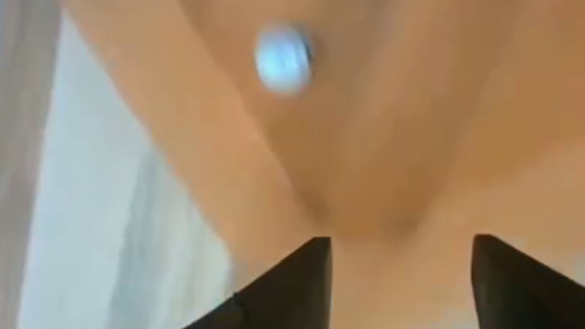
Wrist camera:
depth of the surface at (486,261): 90 mm
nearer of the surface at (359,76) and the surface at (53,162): the surface at (359,76)
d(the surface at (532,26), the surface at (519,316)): 152 mm
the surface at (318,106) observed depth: 211 mm
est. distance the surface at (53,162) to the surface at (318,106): 124 mm
